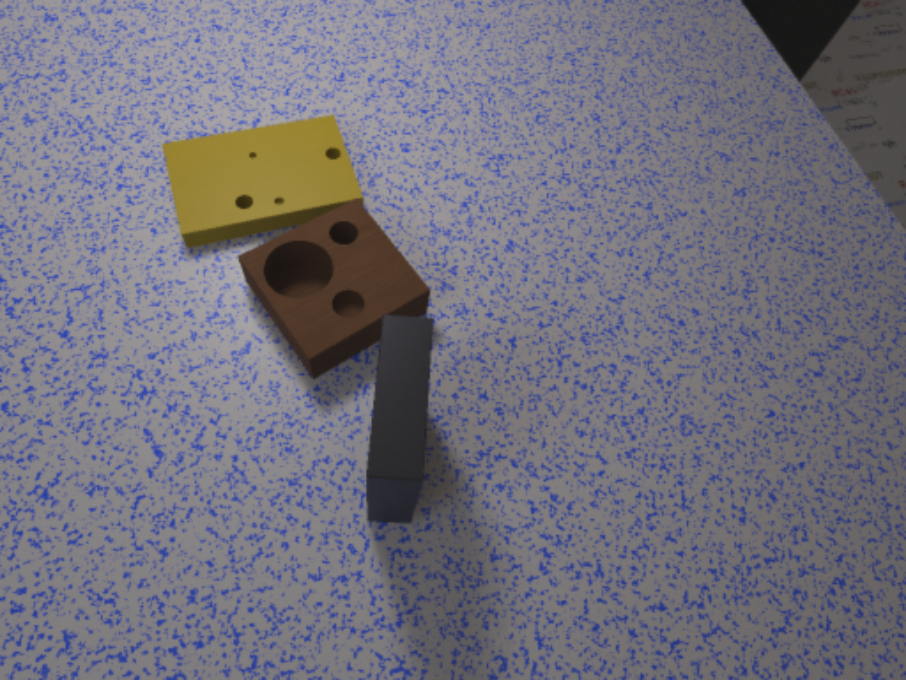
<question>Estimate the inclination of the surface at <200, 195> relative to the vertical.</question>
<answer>90 degrees</answer>
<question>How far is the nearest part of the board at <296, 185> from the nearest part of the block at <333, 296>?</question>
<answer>0.5 in</answer>
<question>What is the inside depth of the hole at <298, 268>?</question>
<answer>1.3 in</answer>
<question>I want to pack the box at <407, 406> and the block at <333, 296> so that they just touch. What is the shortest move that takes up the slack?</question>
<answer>1.4 in</answer>
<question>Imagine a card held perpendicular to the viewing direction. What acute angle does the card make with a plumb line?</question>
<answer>63 degrees</answer>
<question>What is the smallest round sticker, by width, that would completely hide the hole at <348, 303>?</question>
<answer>0.9 in</answer>
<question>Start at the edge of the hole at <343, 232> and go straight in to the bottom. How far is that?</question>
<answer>0.9 in</answer>
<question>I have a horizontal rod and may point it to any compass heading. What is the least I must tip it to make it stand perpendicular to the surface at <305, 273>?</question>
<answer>88 degrees</answer>
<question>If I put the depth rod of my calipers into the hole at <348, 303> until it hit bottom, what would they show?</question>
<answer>0.5 in</answer>
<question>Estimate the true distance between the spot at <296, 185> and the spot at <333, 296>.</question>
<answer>4.9 in</answer>
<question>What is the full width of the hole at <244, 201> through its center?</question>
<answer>0.6 in</answer>
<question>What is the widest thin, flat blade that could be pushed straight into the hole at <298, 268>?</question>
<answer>2.0 in</answer>
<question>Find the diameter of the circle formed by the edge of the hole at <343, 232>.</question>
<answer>0.9 in</answer>
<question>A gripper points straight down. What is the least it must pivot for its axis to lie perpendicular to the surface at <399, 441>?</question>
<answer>0 degrees</answer>
